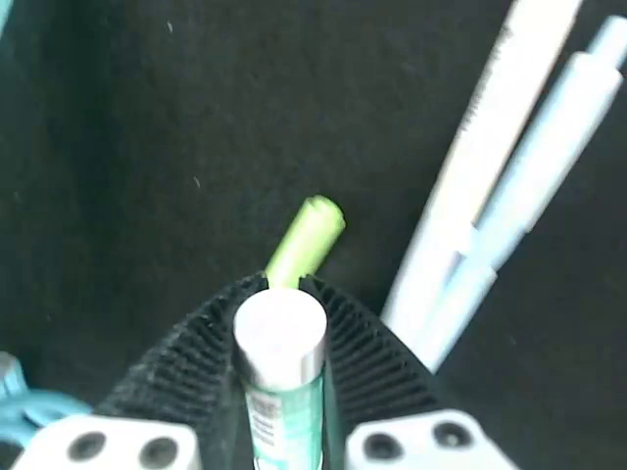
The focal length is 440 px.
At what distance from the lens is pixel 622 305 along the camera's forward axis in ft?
0.492

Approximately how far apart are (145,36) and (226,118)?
3.0 centimetres

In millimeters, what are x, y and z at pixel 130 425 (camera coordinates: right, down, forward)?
(-30, 33, 76)

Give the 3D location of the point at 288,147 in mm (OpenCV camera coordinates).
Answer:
(-6, -25, 134)

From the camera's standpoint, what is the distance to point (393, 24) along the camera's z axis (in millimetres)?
119

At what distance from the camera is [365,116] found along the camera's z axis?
129 mm

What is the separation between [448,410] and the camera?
0.275ft

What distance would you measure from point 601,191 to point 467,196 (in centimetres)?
4.2

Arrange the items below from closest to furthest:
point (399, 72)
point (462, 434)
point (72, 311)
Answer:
1. point (462, 434)
2. point (399, 72)
3. point (72, 311)

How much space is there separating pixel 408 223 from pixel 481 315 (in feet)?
0.147

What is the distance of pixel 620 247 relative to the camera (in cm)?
14.1

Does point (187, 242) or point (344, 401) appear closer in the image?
point (344, 401)

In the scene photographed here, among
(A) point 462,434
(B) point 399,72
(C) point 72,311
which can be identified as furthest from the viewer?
(C) point 72,311

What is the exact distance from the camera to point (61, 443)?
0.072 metres

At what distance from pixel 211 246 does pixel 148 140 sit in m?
0.039

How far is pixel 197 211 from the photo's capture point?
0.476 ft

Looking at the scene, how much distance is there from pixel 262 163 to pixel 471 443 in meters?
0.094

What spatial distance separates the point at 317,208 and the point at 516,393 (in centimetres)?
10.7

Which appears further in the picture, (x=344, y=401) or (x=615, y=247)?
(x=615, y=247)

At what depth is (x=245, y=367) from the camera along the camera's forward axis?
10.1 centimetres

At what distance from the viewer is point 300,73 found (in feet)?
0.411

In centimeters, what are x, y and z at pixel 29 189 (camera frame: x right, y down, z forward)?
(-9.0, -1.3, 14.5)

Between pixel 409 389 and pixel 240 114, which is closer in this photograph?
pixel 409 389
